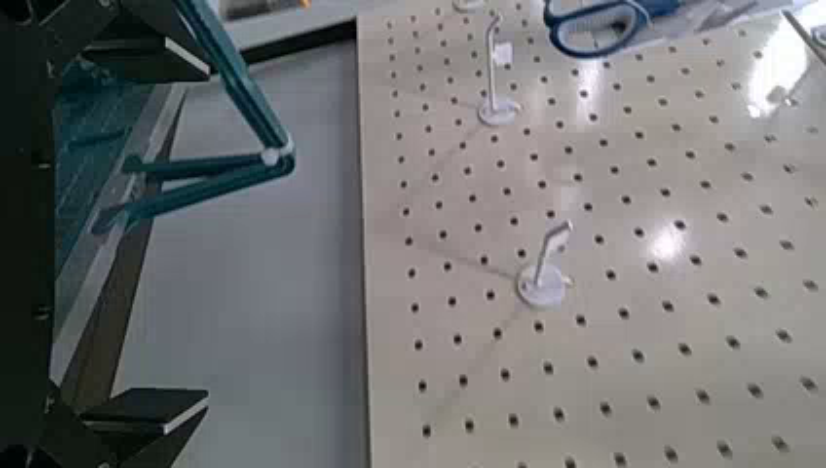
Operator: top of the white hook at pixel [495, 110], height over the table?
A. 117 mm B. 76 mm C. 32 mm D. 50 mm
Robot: D
